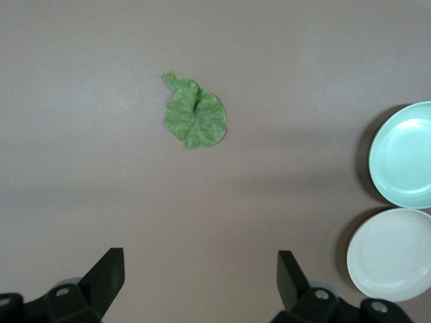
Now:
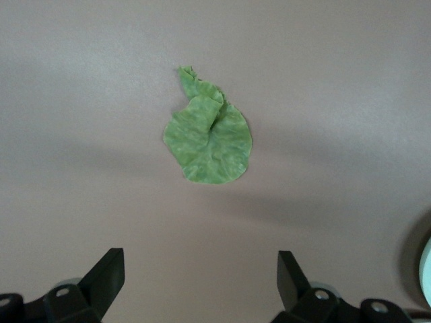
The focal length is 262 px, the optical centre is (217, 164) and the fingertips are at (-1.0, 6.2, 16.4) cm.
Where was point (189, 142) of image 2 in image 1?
[182, 122]
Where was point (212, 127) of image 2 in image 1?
[195, 107]
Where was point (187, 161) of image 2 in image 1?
[184, 136]
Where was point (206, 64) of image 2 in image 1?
[181, 68]
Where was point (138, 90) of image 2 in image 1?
[139, 96]
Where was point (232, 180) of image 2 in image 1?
[218, 140]
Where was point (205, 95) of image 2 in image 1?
[184, 86]
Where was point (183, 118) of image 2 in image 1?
[174, 106]
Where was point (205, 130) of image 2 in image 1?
[190, 110]
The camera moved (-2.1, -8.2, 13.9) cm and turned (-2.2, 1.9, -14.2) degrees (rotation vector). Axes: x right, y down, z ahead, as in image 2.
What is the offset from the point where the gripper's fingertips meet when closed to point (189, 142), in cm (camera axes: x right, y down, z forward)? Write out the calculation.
In image 1: (182, 122)
Lens distortion: small
With the camera's turn undone = (182, 122) rotated by (2.2, -1.9, 14.2) degrees = (186, 103)
Disparity in y = 103 - 142 = -39 px
Pixels from centre = 103 - 164 = -61 px
Depth = (focal length * move down - pixels from centre * move ahead) / disparity = (262 * (-8.2) - (-61) * 13.9) / (-39) = (-2148.4 - (-847.9)) / (-39) = -1300.5 / (-39) = 33.3 cm
Right of the camera = (x - centre x) * depth / focal length = (189 - 217) * 33.3 / 262 = -3.6 cm
Down from the camera = (y - centre y) * depth / focal length = (142 - 164) * 33.3 / 262 = -2.8 cm
From the fingertips = (right, down, depth) - fingertips = (-3.6, -2.8, 33.3) - (-1.0, 6.2, 16.4) = (-2.6, -9.0, 16.9) cm
Would the fingertips close on that exact spot? no
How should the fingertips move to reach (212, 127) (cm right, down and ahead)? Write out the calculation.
In image 1: (195, 107)
Lens distortion: small
With the camera's turn undone = (195, 107) rotated by (2.2, -1.9, 14.2) degrees = (202, 92)
Disparity in y = 92 - 127 = -35 px
Pixels from centre = 92 - 164 = -72 px
Depth = (focal length * move down - pixels from centre * move ahead) / disparity = (262 * (-8.2) - (-72) * 13.9) / (-35) = (-2148.4 - (-1000.8)) / (-35) = -1147.6 / (-35) = 32.8 cm
Right of the camera = (x - centre x) * depth / focal length = (212 - 217) * 32.8 / 262 = -0.6 cm
Down from the camera = (y - centre y) * depth / focal length = (127 - 164) * 32.8 / 262 = -4.6 cm
From the fingertips = (right, down, depth) - fingertips = (-0.6, -4.6, 32.8) - (-1.0, 6.2, 16.4) = (0.4, -10.8, 16.4) cm
Would the fingertips close on that exact spot? no
